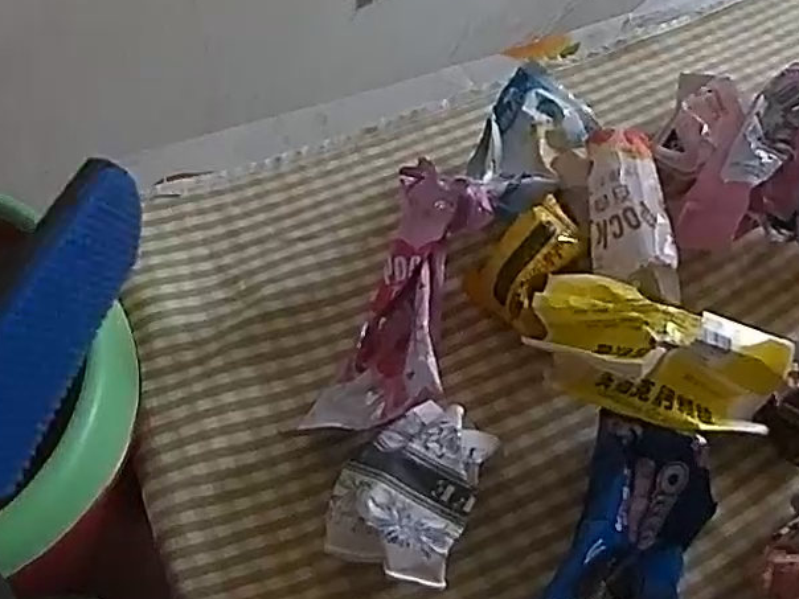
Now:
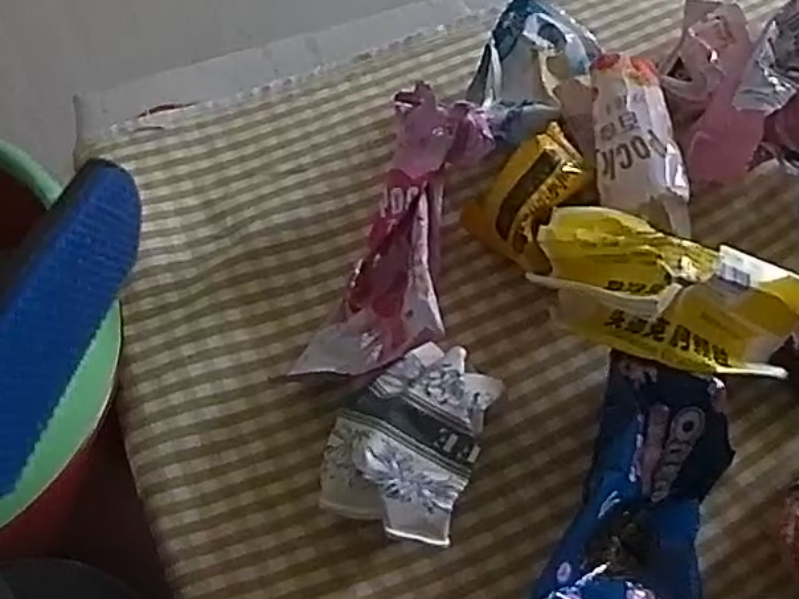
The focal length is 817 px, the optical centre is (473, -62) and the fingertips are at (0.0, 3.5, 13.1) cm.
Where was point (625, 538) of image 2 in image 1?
[611, 583]
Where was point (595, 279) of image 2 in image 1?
[586, 343]
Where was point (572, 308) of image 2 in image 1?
[564, 370]
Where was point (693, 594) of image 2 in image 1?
out of view
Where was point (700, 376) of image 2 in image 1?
[684, 433]
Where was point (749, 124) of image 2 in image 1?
[736, 196]
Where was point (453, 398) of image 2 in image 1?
[450, 452]
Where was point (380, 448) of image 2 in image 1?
[381, 498]
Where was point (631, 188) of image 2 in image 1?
[623, 257]
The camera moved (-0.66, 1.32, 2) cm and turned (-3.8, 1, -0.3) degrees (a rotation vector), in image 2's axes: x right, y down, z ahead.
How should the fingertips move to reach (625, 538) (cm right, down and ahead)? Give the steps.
Same point in image 1: (611, 583)
Lens distortion: too large to triangulate
Depth ~ 21.7 cm
Right of the camera ~ 5.1 cm
Down from the camera ~ 20.3 cm
From the fingertips = (right, down, depth) - fingertips = (5.1, 20.3, 21.7) - (0.0, 3.5, 13.1) = (5.1, 16.8, 8.6) cm
Would the fingertips close on that exact spot? no
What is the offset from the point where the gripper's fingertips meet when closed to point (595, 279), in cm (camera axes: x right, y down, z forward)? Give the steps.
Same point in image 1: (586, 343)
Lens distortion: too large to triangulate
Depth ~ 28.0 cm
Right of the camera ~ 4.5 cm
Down from the camera ~ 12.6 cm
From the fingertips = (right, down, depth) - fingertips = (4.5, 12.6, 28.0) - (0.0, 3.5, 13.1) = (4.5, 9.1, 14.9) cm
Would the fingertips close on that exact spot? no
